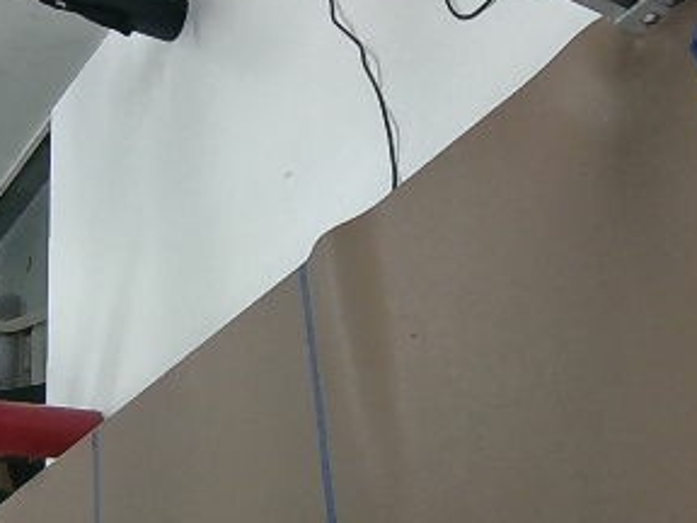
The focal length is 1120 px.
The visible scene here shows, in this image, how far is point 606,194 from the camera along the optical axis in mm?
649

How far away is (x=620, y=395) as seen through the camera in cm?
61.5

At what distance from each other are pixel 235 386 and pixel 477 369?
310mm

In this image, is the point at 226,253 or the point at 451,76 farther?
the point at 226,253

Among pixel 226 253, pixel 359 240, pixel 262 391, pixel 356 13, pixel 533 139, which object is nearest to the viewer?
pixel 533 139

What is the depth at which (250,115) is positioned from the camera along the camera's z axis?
1252mm

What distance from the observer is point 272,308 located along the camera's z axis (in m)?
0.94

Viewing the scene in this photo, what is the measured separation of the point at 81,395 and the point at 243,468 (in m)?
0.62

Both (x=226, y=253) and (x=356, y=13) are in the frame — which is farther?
(x=226, y=253)

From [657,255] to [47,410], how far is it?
3.143 ft

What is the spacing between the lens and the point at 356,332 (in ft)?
2.72

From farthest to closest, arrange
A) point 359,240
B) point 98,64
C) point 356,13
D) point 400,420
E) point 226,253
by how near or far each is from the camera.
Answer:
point 98,64 > point 226,253 > point 356,13 > point 359,240 > point 400,420

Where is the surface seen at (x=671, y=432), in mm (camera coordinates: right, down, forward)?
(168, 89, 583)

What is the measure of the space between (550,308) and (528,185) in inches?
3.27

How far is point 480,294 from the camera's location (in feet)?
2.38

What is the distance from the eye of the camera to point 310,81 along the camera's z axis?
1160 mm

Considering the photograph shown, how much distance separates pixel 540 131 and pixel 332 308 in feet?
0.78

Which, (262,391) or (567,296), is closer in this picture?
(567,296)

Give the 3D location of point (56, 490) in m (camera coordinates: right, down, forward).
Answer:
(-0.318, 0.249, 1.243)

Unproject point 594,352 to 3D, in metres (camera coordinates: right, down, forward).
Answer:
(0.140, 0.052, 0.637)

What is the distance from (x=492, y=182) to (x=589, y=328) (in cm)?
13.4

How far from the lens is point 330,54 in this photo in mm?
1138

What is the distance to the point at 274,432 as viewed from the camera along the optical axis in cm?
90.2
